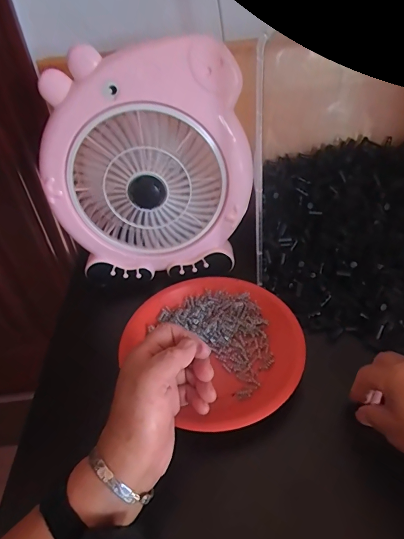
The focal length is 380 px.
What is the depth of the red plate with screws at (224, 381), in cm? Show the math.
Edges: (117, 354), (306, 354)
True size ≈ 21.3 cm
Size in pixels = 306 - 117 = 189 px
Depth = focal length × true size / size in pixels = 380 × 21.3 / 189 = 42.8 cm
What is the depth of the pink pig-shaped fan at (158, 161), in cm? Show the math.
Edges: (144, 43), (144, 282)
True size ≈ 28.6 cm
Size in pixels = 282 - 43 = 239 px
Depth = focal length × true size / size in pixels = 380 × 28.6 / 239 = 45.5 cm
